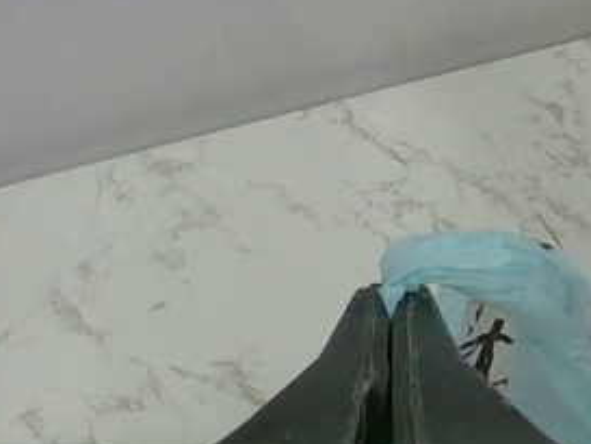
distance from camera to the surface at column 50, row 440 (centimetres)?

57.0

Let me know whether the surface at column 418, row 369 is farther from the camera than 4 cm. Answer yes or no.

yes

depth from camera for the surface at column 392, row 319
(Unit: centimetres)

13.1

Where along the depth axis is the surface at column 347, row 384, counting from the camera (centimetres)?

10.0

